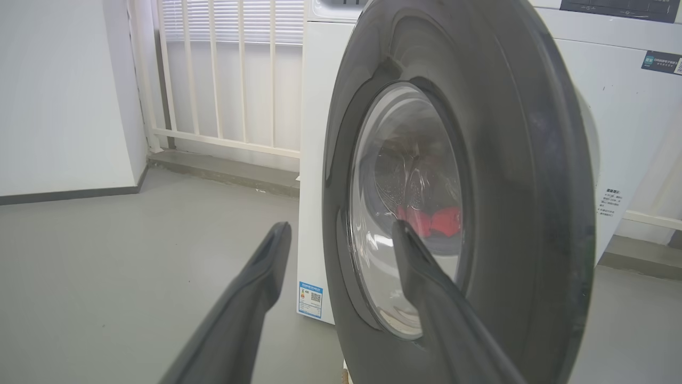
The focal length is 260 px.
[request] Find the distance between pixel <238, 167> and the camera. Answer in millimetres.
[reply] 1524 mm
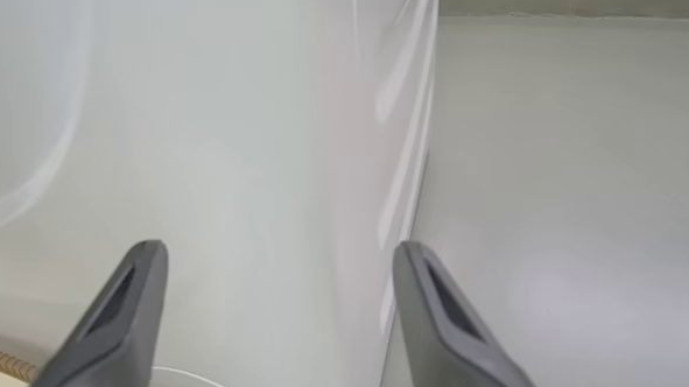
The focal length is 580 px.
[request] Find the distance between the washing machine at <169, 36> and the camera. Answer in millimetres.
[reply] 171 mm
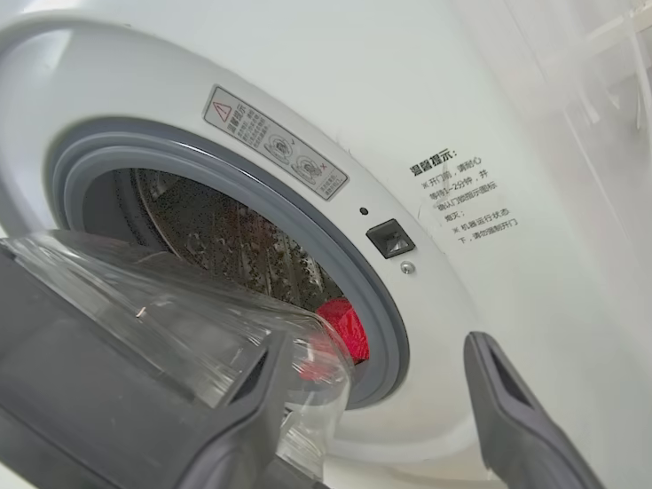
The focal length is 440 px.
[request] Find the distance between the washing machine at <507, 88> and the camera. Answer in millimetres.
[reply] 155 mm
